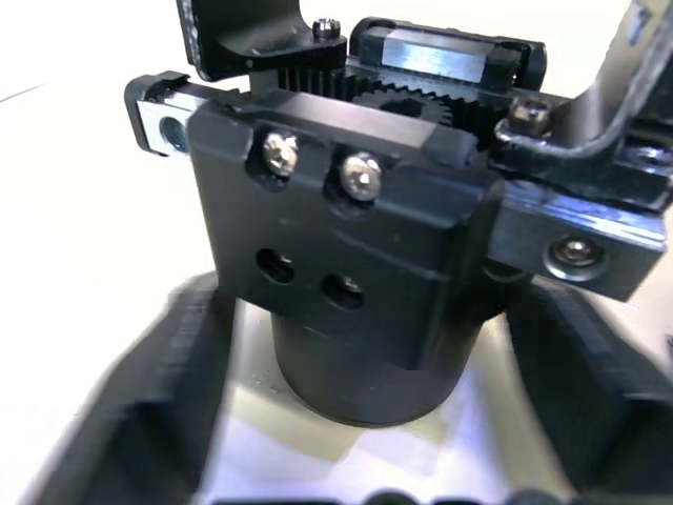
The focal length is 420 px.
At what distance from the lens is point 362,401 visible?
84 millimetres

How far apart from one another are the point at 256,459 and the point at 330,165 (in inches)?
2.64

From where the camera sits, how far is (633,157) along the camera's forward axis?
5.2 cm

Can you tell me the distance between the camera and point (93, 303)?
11.3 centimetres

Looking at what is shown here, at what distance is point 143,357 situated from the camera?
62 millimetres

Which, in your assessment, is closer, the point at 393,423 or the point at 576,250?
the point at 576,250

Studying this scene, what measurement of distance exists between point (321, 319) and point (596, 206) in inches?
1.65

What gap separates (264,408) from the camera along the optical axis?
0.10 metres

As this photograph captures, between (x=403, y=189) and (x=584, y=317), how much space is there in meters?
0.04

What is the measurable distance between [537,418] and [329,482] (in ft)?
0.14

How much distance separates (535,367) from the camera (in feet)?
0.24

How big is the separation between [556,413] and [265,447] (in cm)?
5.8

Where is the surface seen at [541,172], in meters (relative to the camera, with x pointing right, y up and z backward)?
(0.028, 0.010, -0.056)

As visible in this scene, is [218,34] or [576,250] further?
[218,34]

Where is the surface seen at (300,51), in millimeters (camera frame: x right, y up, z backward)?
(-6, 35, -73)

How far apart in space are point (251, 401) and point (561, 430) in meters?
0.06

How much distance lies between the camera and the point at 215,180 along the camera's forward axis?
61 mm

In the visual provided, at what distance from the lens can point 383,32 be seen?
0.245ft

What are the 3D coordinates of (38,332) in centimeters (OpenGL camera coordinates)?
(-7.6, -2.2, -10.6)

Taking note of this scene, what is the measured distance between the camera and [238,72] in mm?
76

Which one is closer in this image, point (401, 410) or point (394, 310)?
point (394, 310)
